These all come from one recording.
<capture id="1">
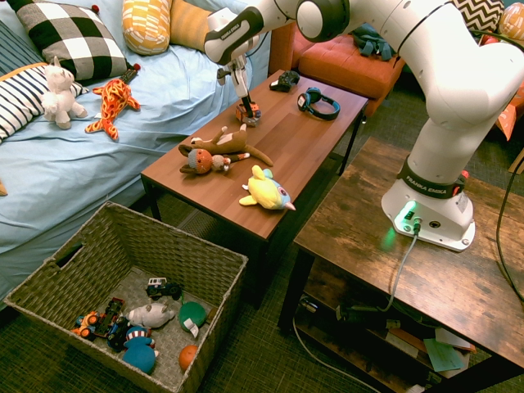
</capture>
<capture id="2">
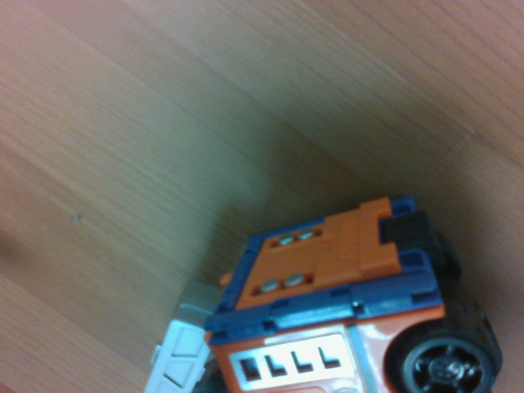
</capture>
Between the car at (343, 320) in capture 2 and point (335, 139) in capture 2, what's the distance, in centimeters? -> Measured point to point, the car at (343, 320) in capture 2 and point (335, 139) in capture 2 are 5.3 centimetres apart.
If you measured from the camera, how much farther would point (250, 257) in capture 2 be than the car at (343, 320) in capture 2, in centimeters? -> Measured from the camera, point (250, 257) in capture 2 sits behind the car at (343, 320) in capture 2 by 3.2 centimetres.
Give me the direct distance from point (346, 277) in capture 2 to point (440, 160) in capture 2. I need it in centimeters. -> The distance from point (346, 277) in capture 2 to point (440, 160) in capture 2 is 4.9 centimetres.
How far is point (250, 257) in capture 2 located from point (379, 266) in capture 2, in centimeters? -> A straight line from point (250, 257) in capture 2 to point (379, 266) in capture 2 would be 3.9 centimetres long.
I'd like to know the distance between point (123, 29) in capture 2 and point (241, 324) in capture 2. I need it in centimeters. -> Taking depth into account, point (123, 29) in capture 2 and point (241, 324) in capture 2 are 8.1 centimetres apart.
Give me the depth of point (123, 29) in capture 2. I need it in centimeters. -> The estimated depth of point (123, 29) in capture 2 from the camera is 12.8 centimetres.
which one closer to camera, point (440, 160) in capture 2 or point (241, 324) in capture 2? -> The nearer to the camera, of point (440, 160) in capture 2 and point (241, 324) in capture 2, is point (241, 324) in capture 2.
